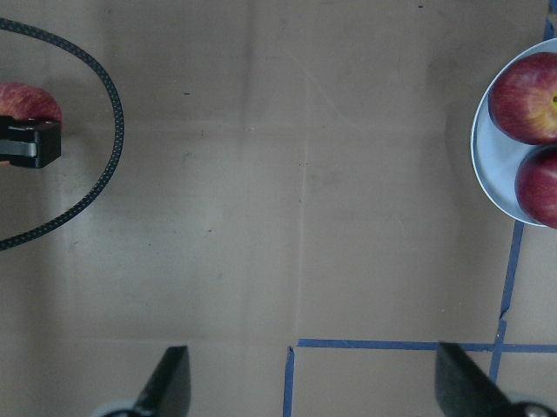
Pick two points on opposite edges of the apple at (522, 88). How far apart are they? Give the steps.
Real size ~ 7.1 cm
Edge pixels: (522, 58), (522, 142)
Size in the image = 142 - 58 = 84 px
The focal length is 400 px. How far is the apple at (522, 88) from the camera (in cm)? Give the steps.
Depth = focal length * real size / size in the image = 400 * 7.1 / 84 = 33.8 cm
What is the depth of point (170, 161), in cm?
41.4
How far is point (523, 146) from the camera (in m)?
0.405
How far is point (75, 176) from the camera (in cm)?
41.8
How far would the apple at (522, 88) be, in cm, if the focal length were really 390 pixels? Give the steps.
Depth = focal length * real size / size in the image = 390 * 7.1 / 84 = 33.0 cm
